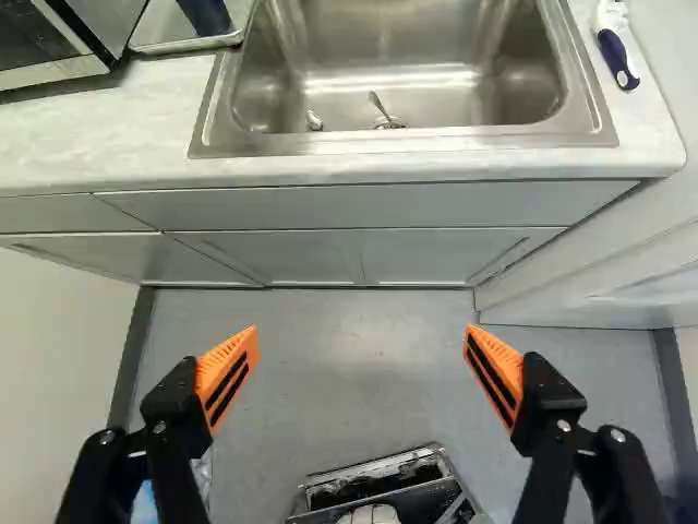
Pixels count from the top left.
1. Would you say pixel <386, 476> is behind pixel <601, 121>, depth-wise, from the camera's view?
Yes
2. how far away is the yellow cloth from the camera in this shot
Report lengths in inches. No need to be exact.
There isn't a yellow cloth in this view.
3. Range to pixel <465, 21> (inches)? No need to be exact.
Around 22 inches
